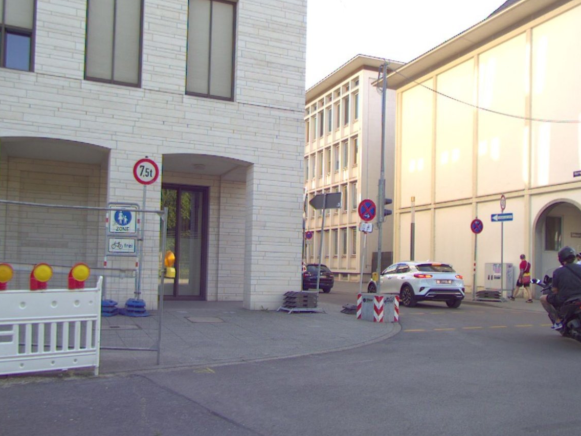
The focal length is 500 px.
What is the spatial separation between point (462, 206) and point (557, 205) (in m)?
3.82

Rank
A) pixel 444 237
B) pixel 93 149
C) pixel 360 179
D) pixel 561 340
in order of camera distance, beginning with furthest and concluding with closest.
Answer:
pixel 360 179 → pixel 444 237 → pixel 93 149 → pixel 561 340

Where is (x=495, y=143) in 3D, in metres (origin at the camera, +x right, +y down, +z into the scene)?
(8.92, -3.11, 23.32)

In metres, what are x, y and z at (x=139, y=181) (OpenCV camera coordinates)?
(-3.37, -0.79, 11.05)

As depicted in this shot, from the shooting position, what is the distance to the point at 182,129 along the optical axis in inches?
484

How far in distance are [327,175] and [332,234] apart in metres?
4.54

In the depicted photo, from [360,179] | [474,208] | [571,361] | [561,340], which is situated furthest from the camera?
[360,179]

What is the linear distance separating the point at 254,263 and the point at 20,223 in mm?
6540

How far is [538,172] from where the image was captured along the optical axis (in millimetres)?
21217

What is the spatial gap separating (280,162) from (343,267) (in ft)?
82.0

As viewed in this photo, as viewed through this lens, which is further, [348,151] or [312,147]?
[312,147]

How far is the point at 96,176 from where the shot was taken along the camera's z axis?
45.9 ft

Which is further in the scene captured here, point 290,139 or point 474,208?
point 474,208

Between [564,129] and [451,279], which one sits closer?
[451,279]

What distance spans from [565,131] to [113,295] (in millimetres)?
17741

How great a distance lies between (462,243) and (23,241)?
19144 millimetres

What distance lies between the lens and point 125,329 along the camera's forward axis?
8.49 meters

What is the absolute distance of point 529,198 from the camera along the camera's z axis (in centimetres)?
2155

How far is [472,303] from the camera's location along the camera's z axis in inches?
695

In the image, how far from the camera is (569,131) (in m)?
20.2

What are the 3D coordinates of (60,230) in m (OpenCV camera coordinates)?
(-6.49, 0.33, 13.62)

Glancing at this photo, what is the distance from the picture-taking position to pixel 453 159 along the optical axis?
83.8 ft

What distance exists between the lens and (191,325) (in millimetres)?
9311
